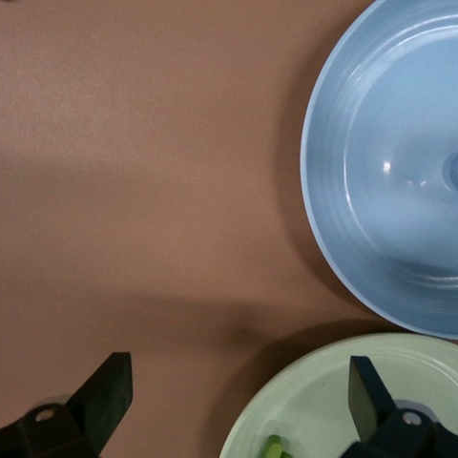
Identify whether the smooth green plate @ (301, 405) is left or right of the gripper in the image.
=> Right.
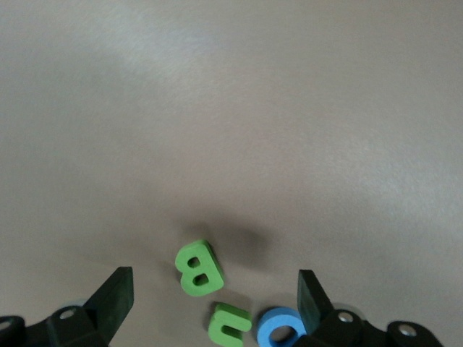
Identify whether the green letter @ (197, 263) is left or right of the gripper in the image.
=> Left.
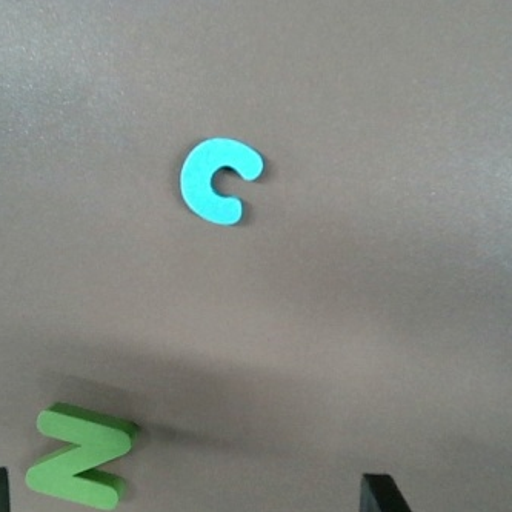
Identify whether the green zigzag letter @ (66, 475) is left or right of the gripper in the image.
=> Left.
